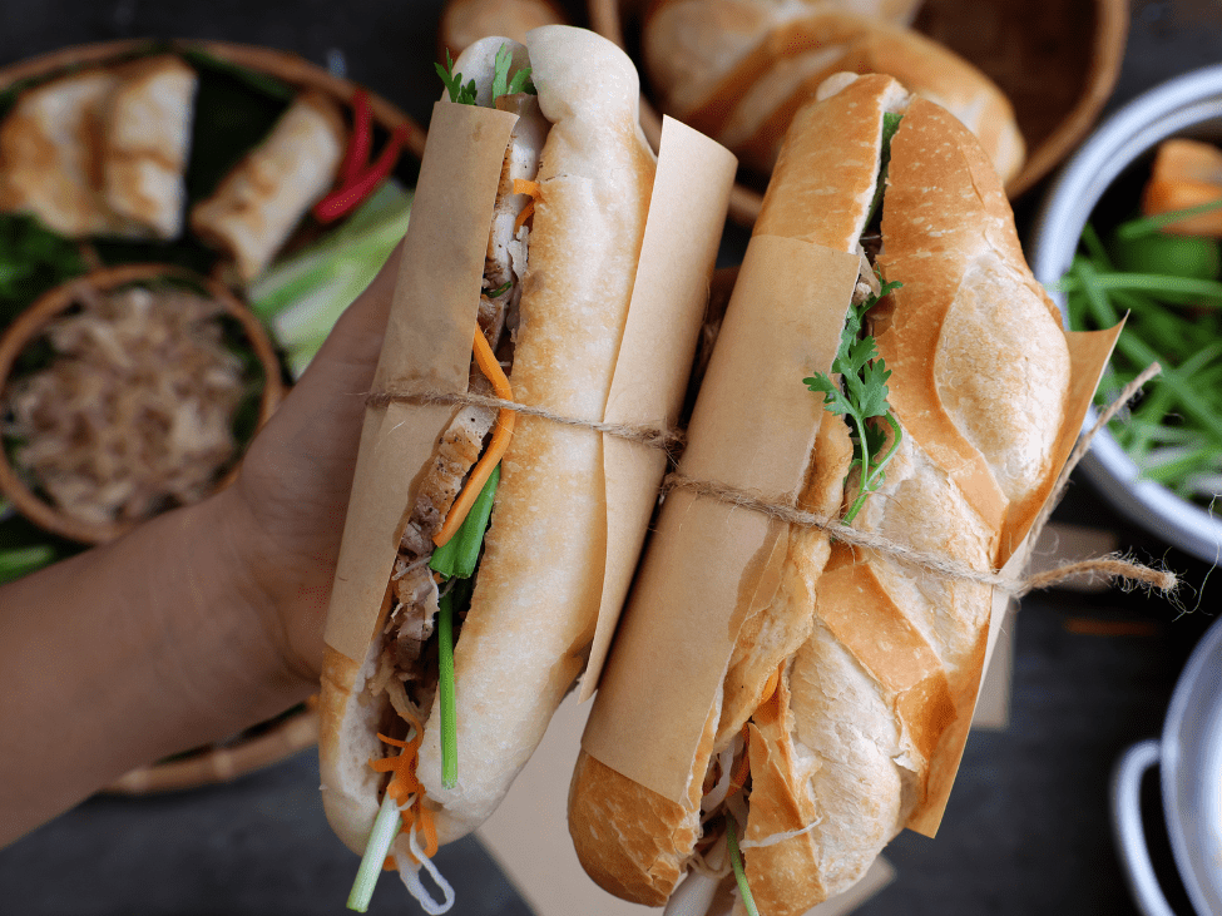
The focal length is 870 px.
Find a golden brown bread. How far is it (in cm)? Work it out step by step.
Position in the image: (539, 459)
Opposite edges: (407, 866), (621, 52)
Apparent size = sqrt((621 - 407)^2 + (866 - 52)^2) = 842 px
Real size: about 21.2 cm
Depth = focal length * real size / apparent size = 870 * 21.2 / 842 = 21.9 cm
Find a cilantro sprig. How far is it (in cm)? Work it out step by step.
Position in the image: (862, 399)
Opposite edges: (855, 306), (855, 516)
Apparent size = 516 - 306 = 210 px
Real size: about 5.0 cm
Depth = focal length * real size / apparent size = 870 * 5.0 / 210 = 20.7 cm
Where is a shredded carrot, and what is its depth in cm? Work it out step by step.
Position in the image: (493, 445)
Opposite edges: (445, 543), (495, 355)
Apparent size = sqrt((495 - 445)^2 + (543 - 355)^2) = 195 px
Real size: about 4.8 cm
Depth = focal length * real size / apparent size = 870 * 4.8 / 195 = 21.4 cm
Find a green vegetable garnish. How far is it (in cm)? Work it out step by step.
Position in the image: (456, 568)
Opposite edges: (441, 781), (496, 465)
Apparent size = sqrt((496 - 441)^2 + (781 - 465)^2) = 321 px
Real size: about 8.0 cm
Depth = focal length * real size / apparent size = 870 * 8.0 / 321 = 21.7 cm
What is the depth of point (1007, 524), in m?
0.220
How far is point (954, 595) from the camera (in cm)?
21.3
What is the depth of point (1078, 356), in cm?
22.6
